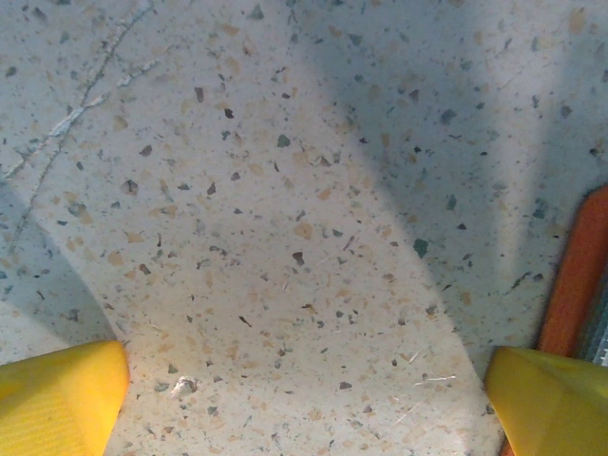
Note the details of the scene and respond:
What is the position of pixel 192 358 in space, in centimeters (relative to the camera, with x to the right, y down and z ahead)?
(-2.8, 3.3, 9.3)

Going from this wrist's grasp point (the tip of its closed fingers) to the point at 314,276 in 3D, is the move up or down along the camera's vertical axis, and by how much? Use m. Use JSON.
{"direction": "up", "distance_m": 0.023}

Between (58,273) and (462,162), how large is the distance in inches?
3.84

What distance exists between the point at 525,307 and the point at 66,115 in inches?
4.46

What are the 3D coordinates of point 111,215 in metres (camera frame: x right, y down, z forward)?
(-0.044, -0.003, 0.085)

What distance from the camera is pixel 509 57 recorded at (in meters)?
0.074

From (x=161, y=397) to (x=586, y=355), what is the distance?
105mm

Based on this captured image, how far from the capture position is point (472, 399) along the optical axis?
93mm

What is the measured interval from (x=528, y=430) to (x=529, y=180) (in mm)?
54

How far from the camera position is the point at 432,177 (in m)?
0.080

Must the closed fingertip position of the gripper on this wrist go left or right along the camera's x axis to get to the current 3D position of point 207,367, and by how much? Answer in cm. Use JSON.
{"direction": "left", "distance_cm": 2.6}

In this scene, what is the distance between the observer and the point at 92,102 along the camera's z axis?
7.9 centimetres

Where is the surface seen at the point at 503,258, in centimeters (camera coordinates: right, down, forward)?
(4.6, 0.7, 8.4)

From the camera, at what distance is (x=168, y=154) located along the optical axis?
0.081 m

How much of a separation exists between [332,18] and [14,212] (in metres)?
0.084

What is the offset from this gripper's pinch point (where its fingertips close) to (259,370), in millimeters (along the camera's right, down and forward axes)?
(-12, 2, 0)

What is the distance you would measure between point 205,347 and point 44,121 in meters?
0.064

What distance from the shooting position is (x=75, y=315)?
0.300ft

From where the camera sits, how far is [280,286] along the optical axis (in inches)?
3.45

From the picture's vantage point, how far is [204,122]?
0.079 m

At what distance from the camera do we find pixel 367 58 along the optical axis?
2.96 inches

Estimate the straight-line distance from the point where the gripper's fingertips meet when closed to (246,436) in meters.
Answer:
0.028
